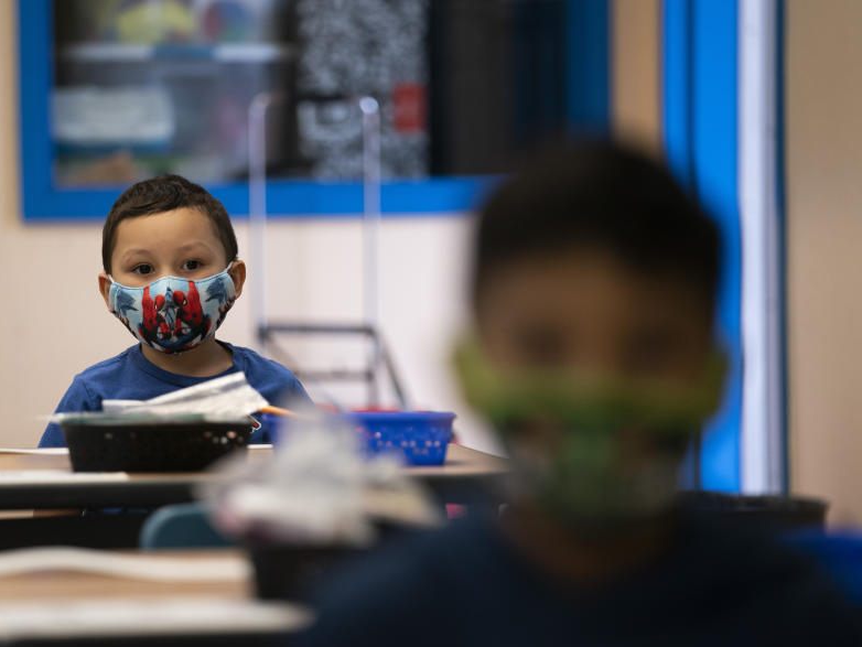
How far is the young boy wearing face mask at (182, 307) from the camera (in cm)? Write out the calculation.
Opposite edges: (59, 401), (308, 401)
True span: about 27.0 cm
Apparent span = 308 - 59 = 249 px
Focal length: about 3730 px
Distance = focal length * true span / apparent span = 3730 * 27.0 / 249 = 404.5 cm
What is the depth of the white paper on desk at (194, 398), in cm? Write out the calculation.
Opposite edges: (104, 411), (247, 381)
True span: about 14.8 cm
Apparent span = sqrt((247 - 104)^2 + (411 - 381)^2) = 146 px
Distance = focal length * true span / apparent span = 3730 * 14.8 / 146 = 378.1 cm
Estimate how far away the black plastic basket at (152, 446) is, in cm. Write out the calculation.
Opposite edges: (65, 442), (249, 442)
True span: about 17.9 cm
Apparent span = 249 - 65 = 184 px
Distance = focal length * true span / apparent span = 3730 * 17.9 / 184 = 362.9 cm
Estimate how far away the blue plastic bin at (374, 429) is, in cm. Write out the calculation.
Opposite edges: (268, 438), (452, 438)
True span: about 18.3 cm
Apparent span = 452 - 268 = 184 px
Distance = focal length * true span / apparent span = 3730 * 18.3 / 184 = 371.0 cm
